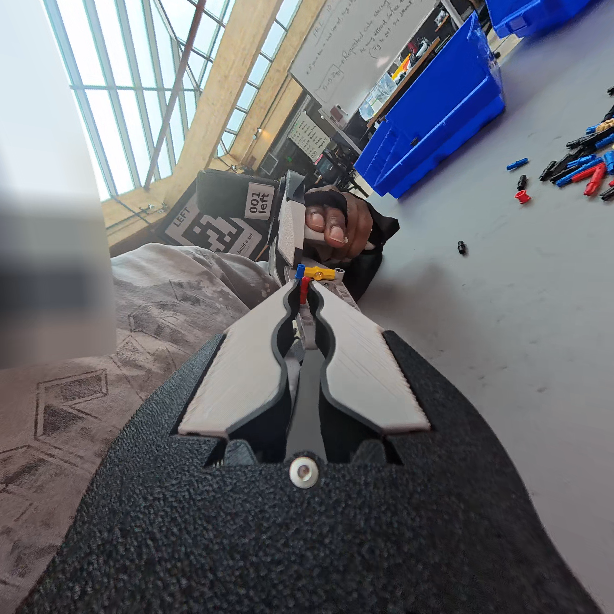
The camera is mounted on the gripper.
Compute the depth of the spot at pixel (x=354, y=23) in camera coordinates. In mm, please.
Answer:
Depth: 1779 millimeters.
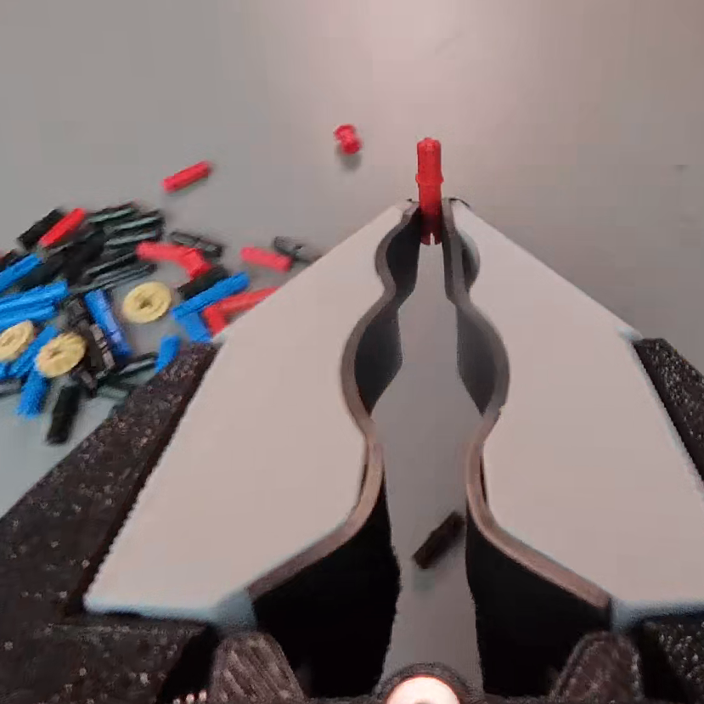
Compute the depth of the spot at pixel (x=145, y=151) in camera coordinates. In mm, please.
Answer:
Depth: 240 millimeters.
